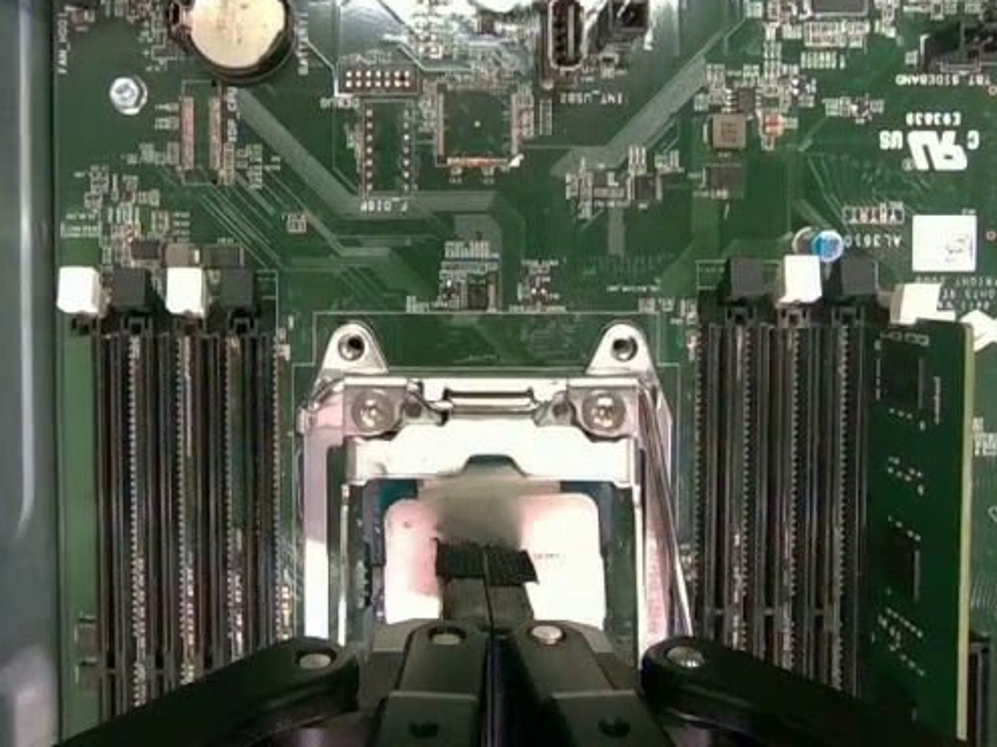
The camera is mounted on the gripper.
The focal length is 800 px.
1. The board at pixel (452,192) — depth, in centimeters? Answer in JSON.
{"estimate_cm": 16.6}
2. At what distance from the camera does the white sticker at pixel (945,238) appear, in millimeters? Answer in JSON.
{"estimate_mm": 164}
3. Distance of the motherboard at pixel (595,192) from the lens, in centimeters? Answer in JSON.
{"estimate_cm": 16.6}
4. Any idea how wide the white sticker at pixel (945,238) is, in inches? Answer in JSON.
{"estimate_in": 0.5}
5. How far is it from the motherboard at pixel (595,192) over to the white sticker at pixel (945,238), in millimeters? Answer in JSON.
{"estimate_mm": 74}
